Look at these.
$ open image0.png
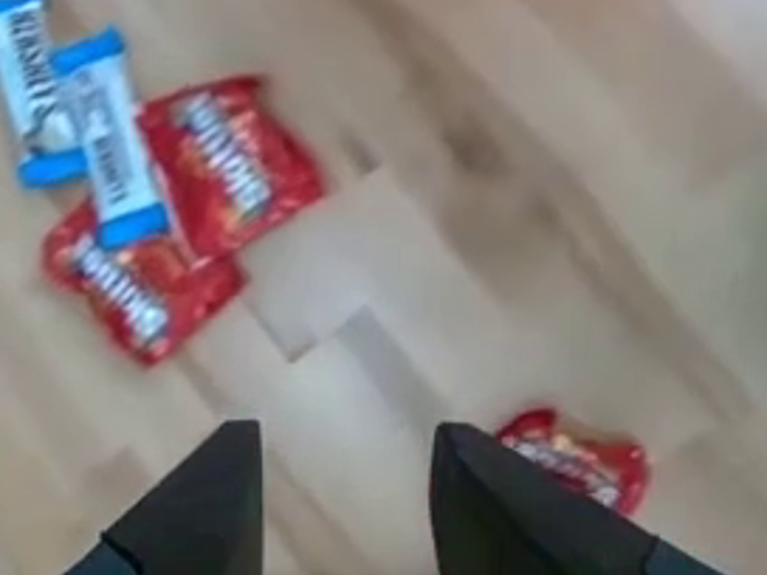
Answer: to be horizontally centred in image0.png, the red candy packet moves right.
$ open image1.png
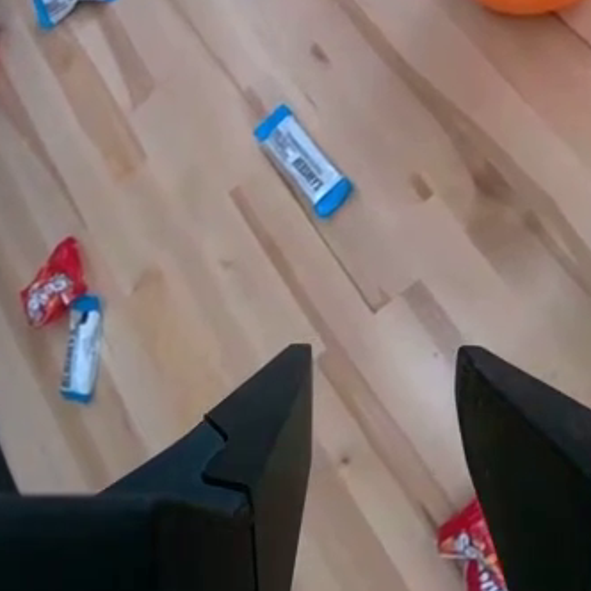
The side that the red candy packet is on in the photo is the left.
